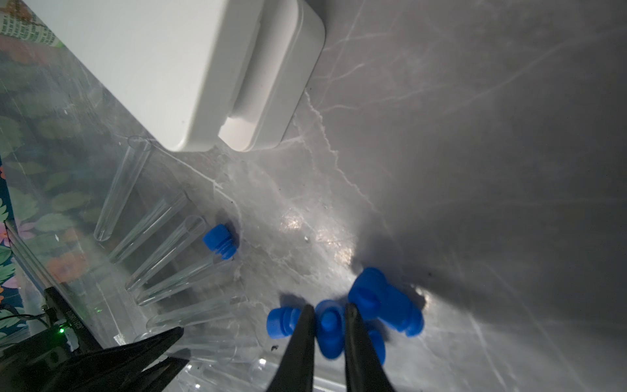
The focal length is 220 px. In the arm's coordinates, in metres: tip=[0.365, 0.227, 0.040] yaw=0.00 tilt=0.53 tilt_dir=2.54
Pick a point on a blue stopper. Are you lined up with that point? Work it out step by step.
Blue stopper: pixel (328, 326)
Where the gripper would land: (346, 283)
Gap right in the image ~ 0.006 m (measured in the arm's xy plane; from this camera angle, the point appears left of the landing spot)
Gap up in the image ~ 0.005 m (measured in the arm's xy plane; from this camera angle, the point appears below the landing spot)
Image right, in the arm's axes = (cos(yaw), sin(yaw)) = (cos(0.00), sin(0.00)) = (1.000, 0.000)
Image up, in the arm's axes = (-sin(yaw), cos(yaw)) = (0.000, 1.000)
Move = gap right * image right + gap up * image up = 0.006 * (1.000, 0.000) + 0.005 * (0.000, 1.000) = (0.006, 0.005) m
New position = tip + move = (0.365, 0.227) + (0.006, 0.005) = (0.371, 0.232) m
Distance to move = sqrt(0.006**2 + 0.005**2) = 0.008 m
Lined up (within 0.02 m)? 0.008 < 0.02, so yes
